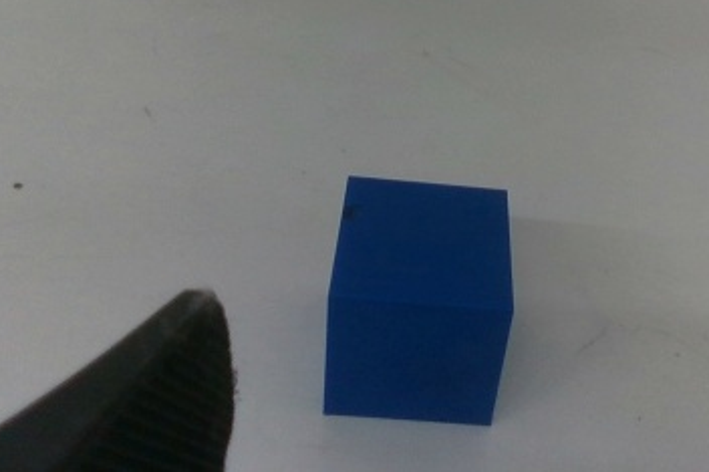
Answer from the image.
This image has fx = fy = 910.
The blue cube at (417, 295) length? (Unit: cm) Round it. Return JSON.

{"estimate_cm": 7}

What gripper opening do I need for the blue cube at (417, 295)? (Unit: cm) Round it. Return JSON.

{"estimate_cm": 5}

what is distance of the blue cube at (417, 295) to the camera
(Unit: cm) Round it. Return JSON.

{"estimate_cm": 24}

